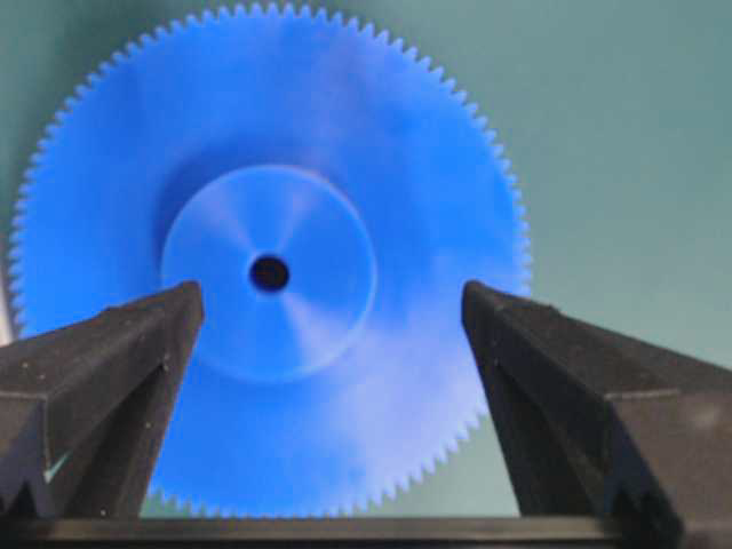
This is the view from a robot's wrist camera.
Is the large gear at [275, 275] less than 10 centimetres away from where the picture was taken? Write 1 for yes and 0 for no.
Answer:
0
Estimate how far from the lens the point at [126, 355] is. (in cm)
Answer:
12.3 centimetres
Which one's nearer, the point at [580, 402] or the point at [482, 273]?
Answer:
The point at [580, 402]
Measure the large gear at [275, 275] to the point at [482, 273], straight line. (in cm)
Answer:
6.0 centimetres
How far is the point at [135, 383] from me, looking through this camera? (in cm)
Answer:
12.9 centimetres
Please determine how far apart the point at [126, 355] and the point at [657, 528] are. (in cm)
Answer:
8.5 centimetres
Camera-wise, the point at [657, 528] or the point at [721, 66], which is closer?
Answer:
The point at [657, 528]
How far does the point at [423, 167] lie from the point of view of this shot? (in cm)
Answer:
20.8 centimetres
